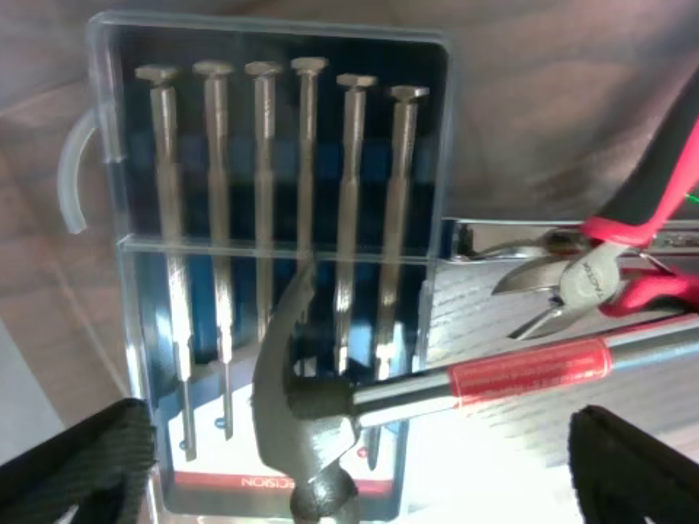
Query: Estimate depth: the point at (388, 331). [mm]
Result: 114mm or so.
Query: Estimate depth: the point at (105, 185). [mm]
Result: 125mm or so.
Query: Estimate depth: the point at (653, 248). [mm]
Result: 123mm or so.
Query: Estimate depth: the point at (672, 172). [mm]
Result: 101mm or so.
